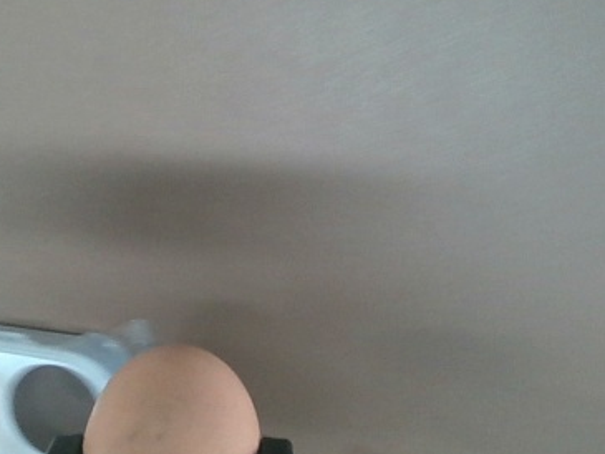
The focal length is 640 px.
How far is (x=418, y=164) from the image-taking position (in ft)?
0.806

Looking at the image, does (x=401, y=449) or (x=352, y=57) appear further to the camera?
(x=401, y=449)

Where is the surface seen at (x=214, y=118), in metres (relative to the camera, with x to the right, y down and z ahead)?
(-0.034, -0.041, 0.243)

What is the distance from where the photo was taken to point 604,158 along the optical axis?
0.245m

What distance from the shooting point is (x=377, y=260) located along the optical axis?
25.1 cm

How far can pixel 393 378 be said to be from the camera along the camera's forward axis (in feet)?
0.844

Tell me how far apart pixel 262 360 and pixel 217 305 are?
0.028 metres

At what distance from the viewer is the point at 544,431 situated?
10.24 inches

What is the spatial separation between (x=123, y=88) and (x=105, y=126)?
1.6cm

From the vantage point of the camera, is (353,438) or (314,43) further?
(353,438)

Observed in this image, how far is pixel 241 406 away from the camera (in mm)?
154

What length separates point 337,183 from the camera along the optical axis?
0.246 m

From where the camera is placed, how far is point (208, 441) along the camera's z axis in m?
0.142

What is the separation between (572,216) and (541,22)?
0.231ft

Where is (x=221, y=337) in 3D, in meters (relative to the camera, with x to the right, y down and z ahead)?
(-0.033, 0.044, 0.256)

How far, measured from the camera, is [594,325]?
0.254 m

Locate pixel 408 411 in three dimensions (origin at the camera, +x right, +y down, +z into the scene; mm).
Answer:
(41, 73, 259)

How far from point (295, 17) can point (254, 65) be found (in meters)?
0.023

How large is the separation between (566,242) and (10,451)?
8.63 inches

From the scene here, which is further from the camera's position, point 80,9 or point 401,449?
point 401,449

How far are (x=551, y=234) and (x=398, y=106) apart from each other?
7.3 centimetres
